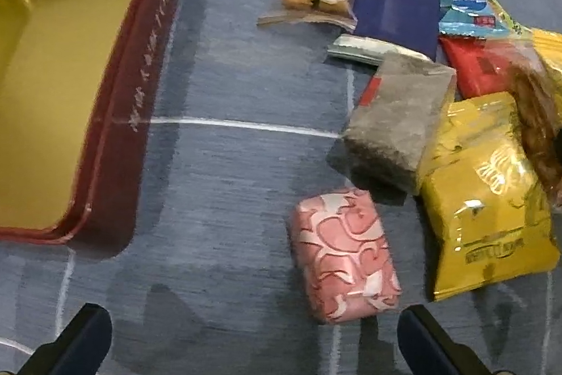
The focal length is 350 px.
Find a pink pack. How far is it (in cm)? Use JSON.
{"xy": [340, 244], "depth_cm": 12.3}
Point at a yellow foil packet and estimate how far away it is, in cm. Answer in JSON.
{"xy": [482, 192], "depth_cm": 12.9}
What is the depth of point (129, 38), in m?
0.126
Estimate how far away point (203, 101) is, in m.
0.167
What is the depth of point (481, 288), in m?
0.137
